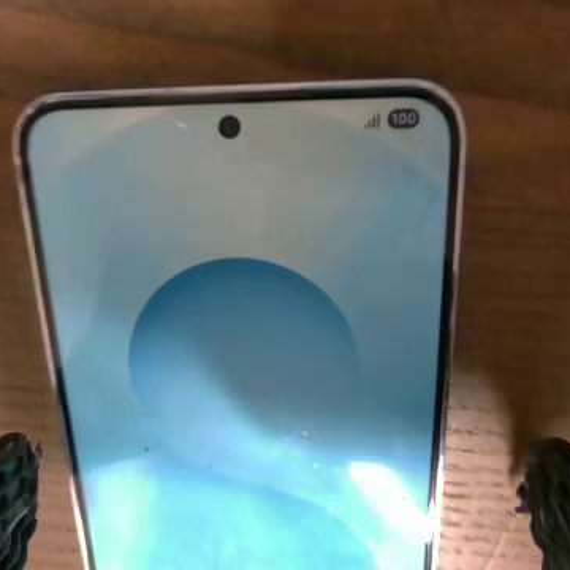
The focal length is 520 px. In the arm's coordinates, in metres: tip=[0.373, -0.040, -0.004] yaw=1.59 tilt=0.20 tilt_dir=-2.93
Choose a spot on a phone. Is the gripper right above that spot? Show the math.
Phone: at (241, 208)
Going straight down, the gripper lands at: (274, 467)
Offset right in the picture ≈ -0.005 m
Offset up in the picture ≈ 0.048 m
Picture right, in the arm's axes = (cos(yaw), sin(yaw)) = (cos(1.59), sin(1.59)) = (-0.019, 1.000)
Picture up, in the arm's axes = (-sin(yaw), cos(yaw)) = (-1.000, -0.019)
Move = offset right × picture right + offset up × picture up = -0.005 × (-0.019, 1.000) + 0.048 × (-1.000, -0.019) = (-0.048, -0.006) m
Target = tip + move = (0.373, -0.040) + (-0.048, -0.006) = (0.325, -0.046) m
Length of the move = √((-0.048)² + (-0.006)²) = 0.048 m
Lined up (within 0.02 m)? 0.048 ≥ 0.02, so no
